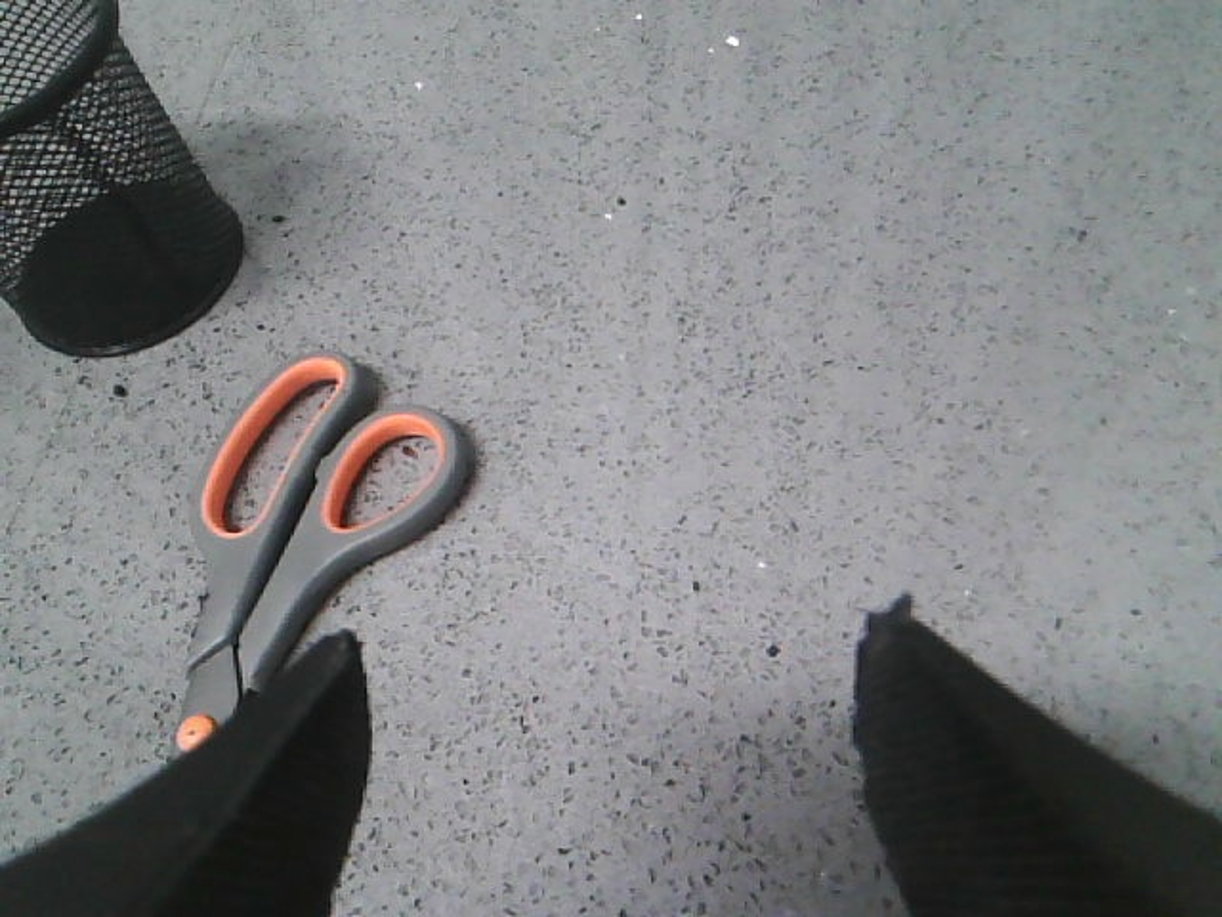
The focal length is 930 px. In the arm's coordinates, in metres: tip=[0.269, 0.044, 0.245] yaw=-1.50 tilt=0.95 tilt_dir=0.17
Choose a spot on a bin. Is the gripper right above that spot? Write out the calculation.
Bin: pixel (96, 191)
Spot straight below the gripper: (699, 867)
Gap right in the picture ≈ -0.161 m
Gap up in the picture ≈ 0.182 m
Picture right, in the arm's axes = (cos(yaw), sin(yaw)) = (cos(-1.50), sin(-1.50)) = (0.071, -0.997)
Picture up, in the arm's axes = (-sin(yaw), cos(yaw)) = (0.997, 0.071)
Move = gap right × picture right + gap up × picture up = -0.161 × (0.071, -0.997) + 0.182 × (0.997, 0.071) = (0.170, 0.173) m
Goal = tip + move = (0.269, 0.044) + (0.170, 0.173) = (0.439, 0.217) m
Distance to move = √(0.170² + 0.173²) = 0.243 m
Lined up (within 0.02 m)? 0.243 ≥ 0.02, so no
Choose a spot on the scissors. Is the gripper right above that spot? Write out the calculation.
Scissors: pixel (306, 516)
Spot straight below the gripper: (699, 867)
Gap right in the picture ≈ -0.105 m
Gap up in the picture ≈ 0.096 m
Picture right, in the arm's axes = (cos(yaw), sin(yaw)) = (cos(-1.50), sin(-1.50)) = (0.071, -0.997)
Picture up, in the arm's axes = (-sin(yaw), cos(yaw)) = (0.997, 0.071)
Move = gap right × picture right + gap up × picture up = -0.105 × (0.071, -0.997) + 0.096 × (0.997, 0.071) = (0.088, 0.112) m
Goal = tip + move = (0.269, 0.044) + (0.088, 0.112) = (0.357, 0.156) m
Distance to move = √(0.088² + 0.112²) = 0.142 m
Lined up (within 0.02 m)? 0.142 ≥ 0.02, so no
